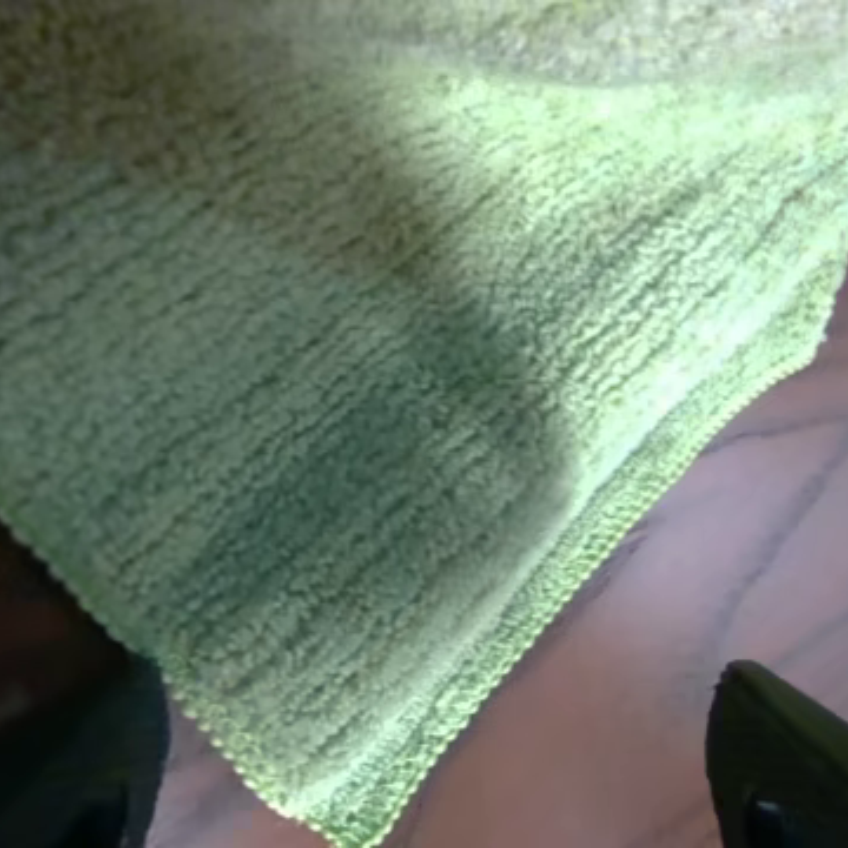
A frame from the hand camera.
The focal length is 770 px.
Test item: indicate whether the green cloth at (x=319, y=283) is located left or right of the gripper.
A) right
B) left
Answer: B
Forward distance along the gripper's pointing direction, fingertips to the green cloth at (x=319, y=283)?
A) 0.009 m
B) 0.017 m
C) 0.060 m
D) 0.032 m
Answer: D
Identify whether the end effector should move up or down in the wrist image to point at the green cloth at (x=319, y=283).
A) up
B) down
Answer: A
